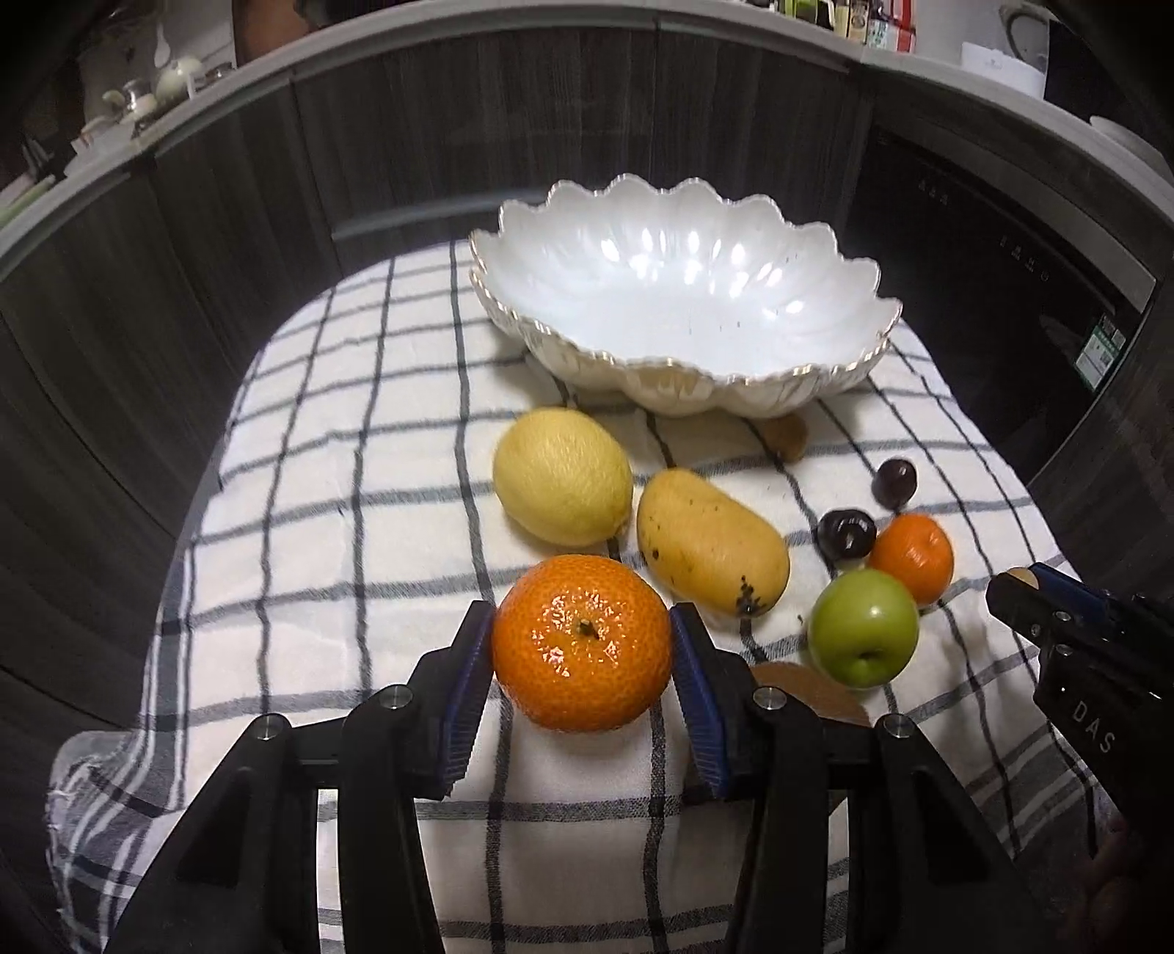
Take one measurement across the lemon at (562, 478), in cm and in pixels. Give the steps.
True span ≈ 5.8 cm
Opposite edges: (492, 471), (633, 485)
Apparent span = √((633 - 492)² + (485 - 471)²) = 142 px
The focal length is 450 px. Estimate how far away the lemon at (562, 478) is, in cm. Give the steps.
Depth = focal length · true span / apparent span = 450 · 5.8 / 142 = 18.4 cm
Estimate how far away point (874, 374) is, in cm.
28.4
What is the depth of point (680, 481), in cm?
19.3
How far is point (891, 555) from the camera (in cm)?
17.1
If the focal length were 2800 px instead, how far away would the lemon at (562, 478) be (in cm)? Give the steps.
Depth = focal length · true span / apparent span = 2800 · 5.8 / 142 = 114.4 cm
